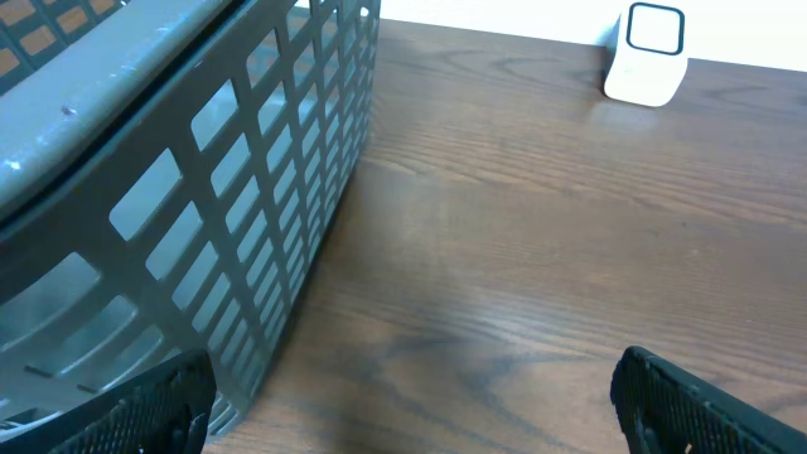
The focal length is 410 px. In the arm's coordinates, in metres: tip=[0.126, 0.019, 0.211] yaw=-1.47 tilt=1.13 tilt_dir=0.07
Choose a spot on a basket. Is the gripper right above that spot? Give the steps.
Basket: pixel (102, 238)
Going straight down, the gripper lands: below the image
Offset right in the image ≈ -0.078 m
Offset up in the image ≈ 0.029 m
Image right, in the arm's axes = (cos(yaw), sin(yaw)) = (cos(-1.47), sin(-1.47)) = (0.101, -0.995)
Image up, in the arm's axes = (-sin(yaw), cos(yaw)) = (0.995, 0.101)
Move = offset right * image right + offset up * image up = -0.078 * (0.101, -0.995) + 0.029 * (0.995, 0.101) = (0.021, 0.081) m
Target = tip + move = (0.126, 0.019) + (0.021, 0.081) = (0.147, 0.100) m
Distance to move = sqrt(0.021^2 + 0.081^2) = 0.084 m
Lined up (within 0.02 m)? 0.084 >= 0.02, so no
